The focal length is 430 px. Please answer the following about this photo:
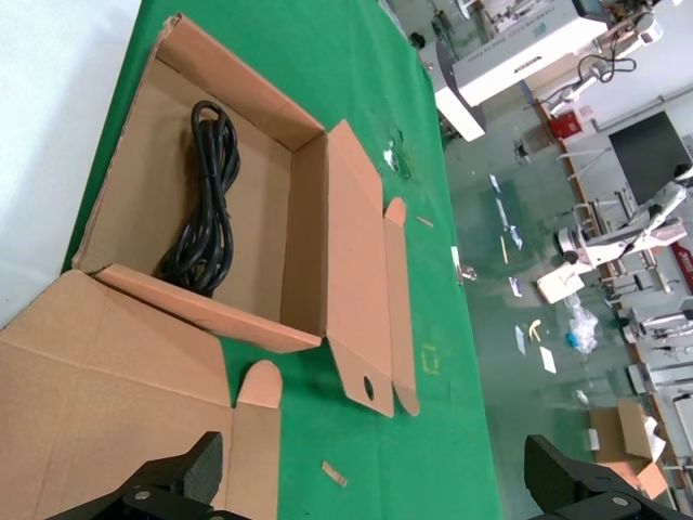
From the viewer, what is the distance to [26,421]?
19.1 centimetres

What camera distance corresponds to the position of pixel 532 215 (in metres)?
4.899

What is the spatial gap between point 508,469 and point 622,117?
6.590 m

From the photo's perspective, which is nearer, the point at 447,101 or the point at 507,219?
the point at 447,101

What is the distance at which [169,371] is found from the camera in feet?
0.908

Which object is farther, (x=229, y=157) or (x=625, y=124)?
(x=625, y=124)

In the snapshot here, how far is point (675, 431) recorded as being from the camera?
200.63 inches

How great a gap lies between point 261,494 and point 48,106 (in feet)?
1.039

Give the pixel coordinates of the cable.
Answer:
[206,206]

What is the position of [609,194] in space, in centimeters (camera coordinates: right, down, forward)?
(392.2, -103.1, 633.6)

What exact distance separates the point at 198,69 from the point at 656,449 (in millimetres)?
4645

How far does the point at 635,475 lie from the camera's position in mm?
3444

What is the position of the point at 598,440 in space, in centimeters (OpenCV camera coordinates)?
(222.1, 158.1, 373.7)

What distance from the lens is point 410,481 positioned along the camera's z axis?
46.7 centimetres

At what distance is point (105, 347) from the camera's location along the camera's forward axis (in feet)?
0.776

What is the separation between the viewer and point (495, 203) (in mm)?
3931

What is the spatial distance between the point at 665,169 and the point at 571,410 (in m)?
4.321

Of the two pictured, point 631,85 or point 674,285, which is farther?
point 631,85

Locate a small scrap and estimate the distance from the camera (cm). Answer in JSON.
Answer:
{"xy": [332, 473], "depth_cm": 38.4}
